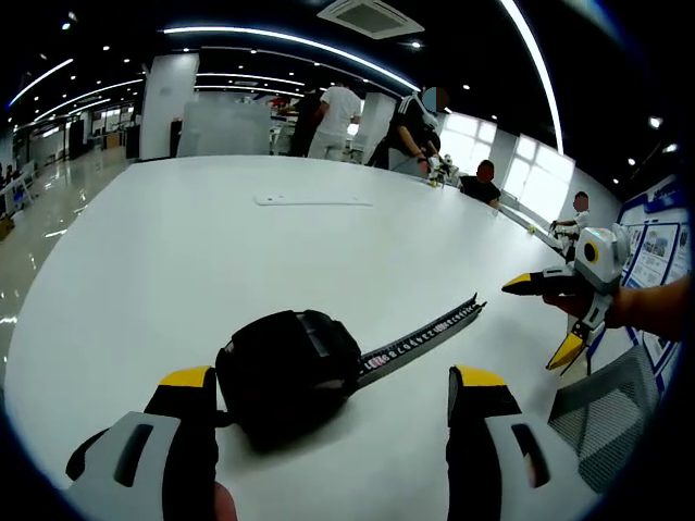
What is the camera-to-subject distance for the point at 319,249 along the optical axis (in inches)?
13.84

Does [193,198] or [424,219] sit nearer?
[193,198]

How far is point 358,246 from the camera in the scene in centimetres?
39.4

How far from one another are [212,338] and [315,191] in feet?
1.643

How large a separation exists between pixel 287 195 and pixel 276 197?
0.037 meters

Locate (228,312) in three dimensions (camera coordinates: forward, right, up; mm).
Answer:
(206, -120, -52)

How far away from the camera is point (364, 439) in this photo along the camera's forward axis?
0.138 m

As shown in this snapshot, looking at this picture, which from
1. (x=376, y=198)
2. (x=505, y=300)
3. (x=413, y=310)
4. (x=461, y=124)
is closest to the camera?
(x=413, y=310)

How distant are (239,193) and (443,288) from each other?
0.477m

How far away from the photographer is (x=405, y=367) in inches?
8.09

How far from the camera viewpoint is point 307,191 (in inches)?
23.28

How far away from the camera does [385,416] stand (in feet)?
0.524

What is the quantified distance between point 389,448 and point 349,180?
846 mm

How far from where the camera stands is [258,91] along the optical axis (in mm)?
4829

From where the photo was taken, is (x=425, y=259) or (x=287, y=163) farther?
(x=287, y=163)

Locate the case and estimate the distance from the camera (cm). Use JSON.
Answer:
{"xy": [287, 371], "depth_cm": 9.3}

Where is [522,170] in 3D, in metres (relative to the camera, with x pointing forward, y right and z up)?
(3.901, 4.104, 2.131)

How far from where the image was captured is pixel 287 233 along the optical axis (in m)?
0.373
